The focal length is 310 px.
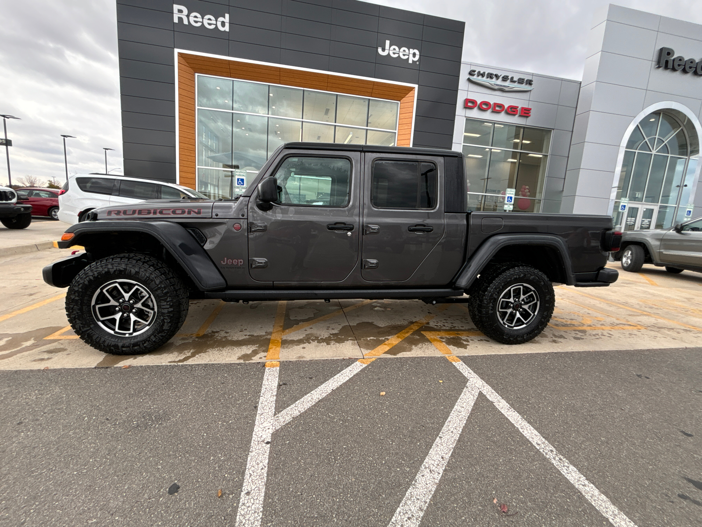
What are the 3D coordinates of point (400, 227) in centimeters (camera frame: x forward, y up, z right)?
(312, 37, 50)

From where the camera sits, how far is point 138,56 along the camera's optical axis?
11.8 meters

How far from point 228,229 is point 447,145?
13.5 meters

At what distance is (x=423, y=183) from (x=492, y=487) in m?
2.61

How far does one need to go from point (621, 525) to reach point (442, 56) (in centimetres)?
1596

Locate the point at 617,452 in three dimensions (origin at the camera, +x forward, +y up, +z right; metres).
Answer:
(1.86, -1.14, 1.62)

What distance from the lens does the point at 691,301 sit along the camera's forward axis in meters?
5.82

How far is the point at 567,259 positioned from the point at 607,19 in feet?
52.6

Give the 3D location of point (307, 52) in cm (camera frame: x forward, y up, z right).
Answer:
(1245, 854, -177)

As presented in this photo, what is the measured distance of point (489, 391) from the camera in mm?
2451

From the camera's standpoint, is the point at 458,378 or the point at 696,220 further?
the point at 696,220

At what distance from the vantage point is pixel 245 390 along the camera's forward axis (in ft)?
7.72

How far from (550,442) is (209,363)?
2.66 metres

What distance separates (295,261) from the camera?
9.93 ft

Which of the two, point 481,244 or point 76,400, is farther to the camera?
point 481,244

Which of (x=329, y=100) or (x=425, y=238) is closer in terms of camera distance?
(x=425, y=238)

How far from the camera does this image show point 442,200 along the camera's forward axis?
3.24m

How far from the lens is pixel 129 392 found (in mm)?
2273

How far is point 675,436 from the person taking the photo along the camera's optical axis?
2.03 m

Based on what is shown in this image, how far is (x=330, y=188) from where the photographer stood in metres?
3.13

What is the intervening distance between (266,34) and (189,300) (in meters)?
13.2

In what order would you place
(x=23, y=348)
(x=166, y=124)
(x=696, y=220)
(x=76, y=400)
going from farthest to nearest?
(x=166, y=124)
(x=696, y=220)
(x=23, y=348)
(x=76, y=400)

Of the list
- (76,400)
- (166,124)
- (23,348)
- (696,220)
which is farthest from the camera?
(166,124)
